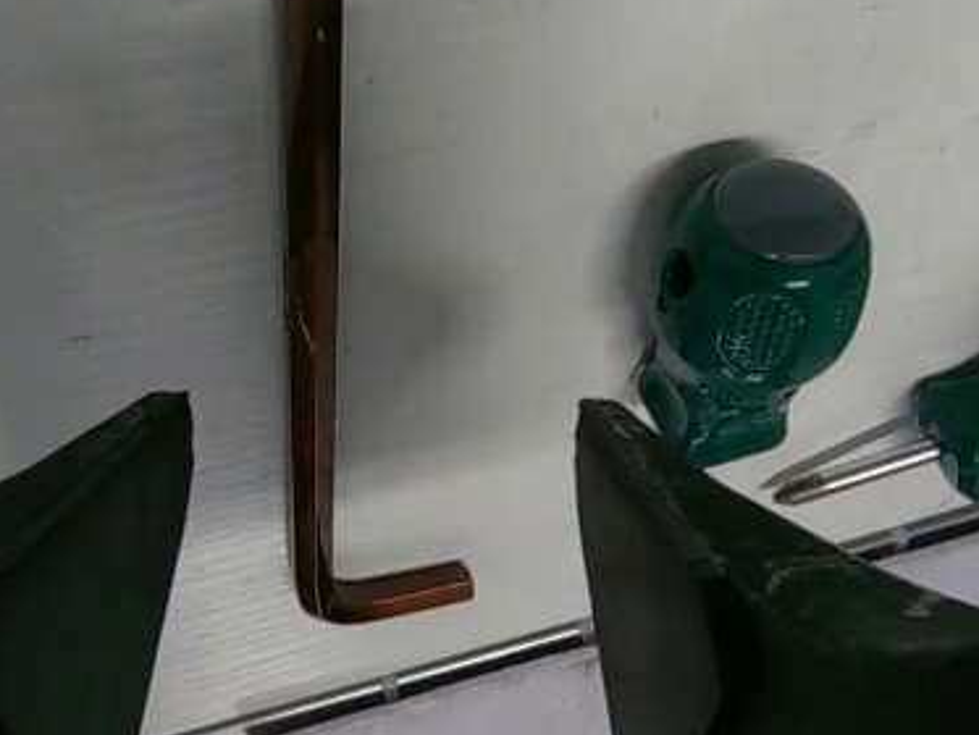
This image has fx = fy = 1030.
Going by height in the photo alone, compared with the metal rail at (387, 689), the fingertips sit higher.
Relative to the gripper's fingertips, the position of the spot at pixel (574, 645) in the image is lower.
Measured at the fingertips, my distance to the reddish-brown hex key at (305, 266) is 2.8 cm.
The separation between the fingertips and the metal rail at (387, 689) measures 13.8 cm.
